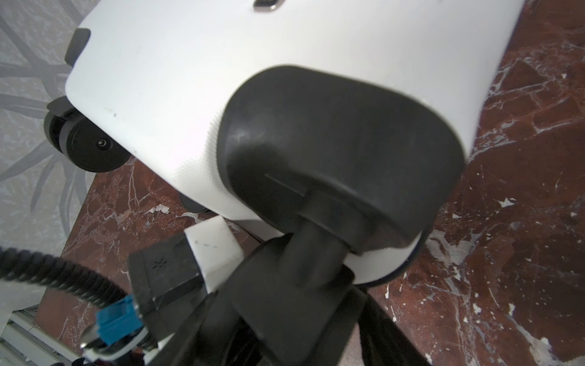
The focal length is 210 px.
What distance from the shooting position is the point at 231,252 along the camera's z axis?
0.305 ft

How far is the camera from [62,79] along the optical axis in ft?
1.451

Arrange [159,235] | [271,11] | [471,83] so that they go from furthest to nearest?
[159,235], [271,11], [471,83]

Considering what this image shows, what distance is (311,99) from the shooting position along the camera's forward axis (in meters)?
0.067

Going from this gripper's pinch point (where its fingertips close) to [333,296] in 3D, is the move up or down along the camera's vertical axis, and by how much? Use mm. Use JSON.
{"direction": "up", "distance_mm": 18}

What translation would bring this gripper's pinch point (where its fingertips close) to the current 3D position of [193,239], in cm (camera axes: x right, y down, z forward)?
(-4.1, -2.7, 0.2)

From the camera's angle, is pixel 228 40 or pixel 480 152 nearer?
pixel 228 40

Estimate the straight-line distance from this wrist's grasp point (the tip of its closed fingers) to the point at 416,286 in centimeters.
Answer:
20.7

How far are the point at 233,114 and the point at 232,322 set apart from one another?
2.68 inches

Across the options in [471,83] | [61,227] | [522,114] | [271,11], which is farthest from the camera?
[61,227]

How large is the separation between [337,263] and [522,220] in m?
0.280

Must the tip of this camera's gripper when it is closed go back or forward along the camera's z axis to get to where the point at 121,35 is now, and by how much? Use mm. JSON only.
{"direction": "forward", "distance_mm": 55}

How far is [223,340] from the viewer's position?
0.228 ft

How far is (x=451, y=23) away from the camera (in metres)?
0.068

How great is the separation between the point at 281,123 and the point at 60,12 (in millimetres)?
672

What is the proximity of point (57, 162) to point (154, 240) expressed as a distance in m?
0.313

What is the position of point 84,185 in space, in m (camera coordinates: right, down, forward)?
(-0.461, 0.002, 0.476)

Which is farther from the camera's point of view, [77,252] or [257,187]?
[77,252]

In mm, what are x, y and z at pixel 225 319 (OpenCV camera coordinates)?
(-20, 44, 71)

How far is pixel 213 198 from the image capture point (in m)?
0.099

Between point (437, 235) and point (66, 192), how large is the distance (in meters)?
0.706

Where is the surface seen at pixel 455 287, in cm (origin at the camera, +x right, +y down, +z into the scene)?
(18.1, 10.2, 21.9)

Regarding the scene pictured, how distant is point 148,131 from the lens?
0.343ft

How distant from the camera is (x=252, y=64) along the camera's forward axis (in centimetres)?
8.9

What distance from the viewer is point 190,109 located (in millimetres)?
94

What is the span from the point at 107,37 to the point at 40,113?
0.446m

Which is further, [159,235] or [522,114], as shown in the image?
[159,235]
